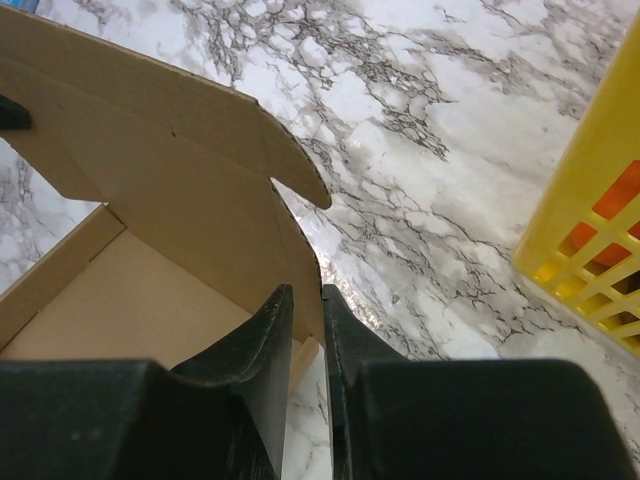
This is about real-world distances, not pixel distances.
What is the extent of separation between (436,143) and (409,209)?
62 mm

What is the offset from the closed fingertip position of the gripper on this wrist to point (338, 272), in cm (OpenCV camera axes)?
(1.8, 0.2, 13.8)

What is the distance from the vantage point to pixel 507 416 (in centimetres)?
3.1

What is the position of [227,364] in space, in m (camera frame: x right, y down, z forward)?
(-0.019, 0.024, 0.077)

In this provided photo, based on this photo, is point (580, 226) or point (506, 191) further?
point (506, 191)

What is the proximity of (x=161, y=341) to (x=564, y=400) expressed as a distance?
0.961ft

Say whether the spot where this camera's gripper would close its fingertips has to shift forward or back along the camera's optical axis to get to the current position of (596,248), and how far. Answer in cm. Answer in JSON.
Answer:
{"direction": "forward", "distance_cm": 2.4}

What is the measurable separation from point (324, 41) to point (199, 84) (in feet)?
0.963

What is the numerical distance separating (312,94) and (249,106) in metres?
0.258

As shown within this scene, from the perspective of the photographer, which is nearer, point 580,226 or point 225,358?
point 225,358

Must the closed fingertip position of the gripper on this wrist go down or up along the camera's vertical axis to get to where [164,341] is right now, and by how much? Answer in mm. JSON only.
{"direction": "down", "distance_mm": 52}

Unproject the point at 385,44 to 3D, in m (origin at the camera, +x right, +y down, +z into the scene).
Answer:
(0.058, -0.181, 0.358)

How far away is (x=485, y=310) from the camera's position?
263 millimetres

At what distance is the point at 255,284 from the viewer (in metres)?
0.232

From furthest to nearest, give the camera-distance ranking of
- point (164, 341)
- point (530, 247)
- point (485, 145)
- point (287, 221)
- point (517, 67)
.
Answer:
point (517, 67) → point (485, 145) → point (164, 341) → point (530, 247) → point (287, 221)

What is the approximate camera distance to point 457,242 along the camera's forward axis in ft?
0.927

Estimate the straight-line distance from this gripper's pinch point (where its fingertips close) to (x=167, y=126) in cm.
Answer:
8.2

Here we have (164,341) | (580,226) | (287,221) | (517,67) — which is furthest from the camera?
(517,67)

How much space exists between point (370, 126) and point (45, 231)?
0.295 metres

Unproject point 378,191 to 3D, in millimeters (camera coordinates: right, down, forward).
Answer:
(43, -39, 306)

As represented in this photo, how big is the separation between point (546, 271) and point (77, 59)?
0.852 feet

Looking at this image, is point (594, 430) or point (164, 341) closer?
point (594, 430)

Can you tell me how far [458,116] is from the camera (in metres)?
0.320

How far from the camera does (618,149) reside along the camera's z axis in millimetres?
123

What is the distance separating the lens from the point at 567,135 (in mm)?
300

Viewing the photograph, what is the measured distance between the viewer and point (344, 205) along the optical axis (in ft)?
1.003

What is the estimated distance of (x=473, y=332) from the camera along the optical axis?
0.851 feet
